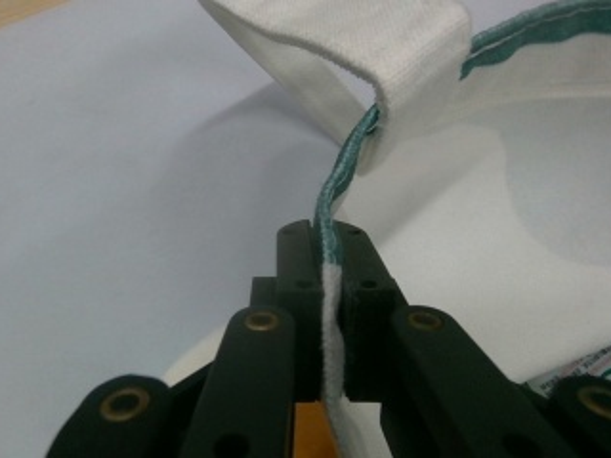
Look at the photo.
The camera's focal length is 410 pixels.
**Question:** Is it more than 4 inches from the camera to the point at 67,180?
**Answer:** yes

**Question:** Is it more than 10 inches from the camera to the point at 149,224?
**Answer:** no

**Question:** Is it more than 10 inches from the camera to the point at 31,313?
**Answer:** no

